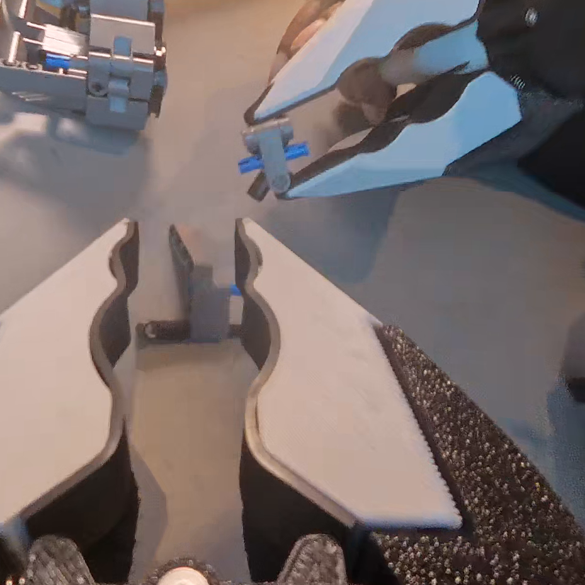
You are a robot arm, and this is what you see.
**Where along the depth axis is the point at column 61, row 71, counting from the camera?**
It's 0.180 metres away.

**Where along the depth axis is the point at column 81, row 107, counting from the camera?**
It's 0.189 metres away.

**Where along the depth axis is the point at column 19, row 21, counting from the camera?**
It's 0.193 metres away.

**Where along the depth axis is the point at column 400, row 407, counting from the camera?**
It's 0.085 metres away.

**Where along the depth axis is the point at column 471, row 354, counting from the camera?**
It's 0.276 metres away.

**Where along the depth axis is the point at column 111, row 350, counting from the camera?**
It's 0.100 metres away.

